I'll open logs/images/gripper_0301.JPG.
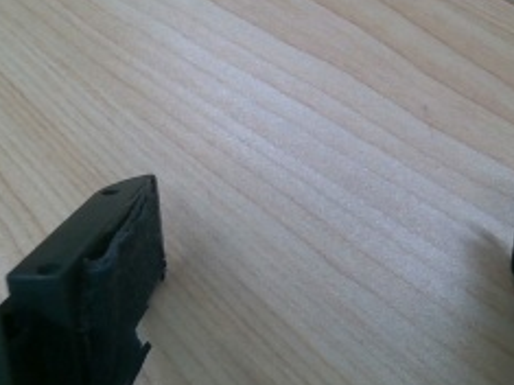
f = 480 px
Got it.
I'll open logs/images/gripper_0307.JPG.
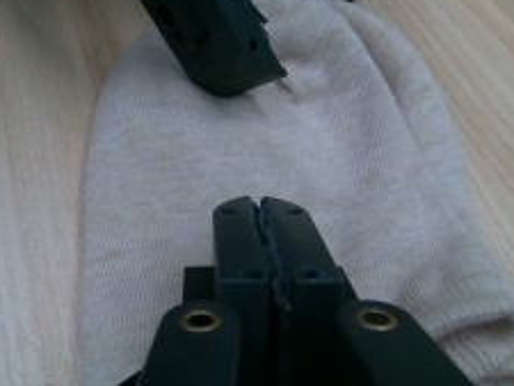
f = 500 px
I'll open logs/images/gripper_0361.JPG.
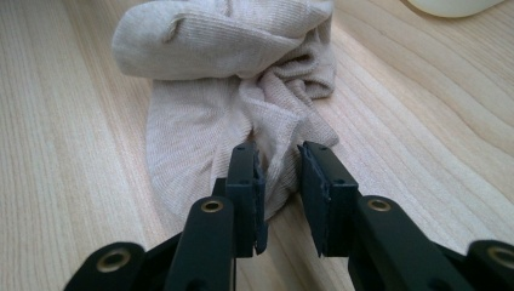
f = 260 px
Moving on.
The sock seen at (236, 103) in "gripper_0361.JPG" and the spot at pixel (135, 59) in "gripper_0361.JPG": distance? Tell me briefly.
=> Roughly 0.043 m in a straight line.
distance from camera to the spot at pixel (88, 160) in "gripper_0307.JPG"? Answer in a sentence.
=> That's 0.126 m.
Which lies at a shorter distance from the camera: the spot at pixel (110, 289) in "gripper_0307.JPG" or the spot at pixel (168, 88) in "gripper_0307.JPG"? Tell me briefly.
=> Looks like the spot at pixel (110, 289) in "gripper_0307.JPG".
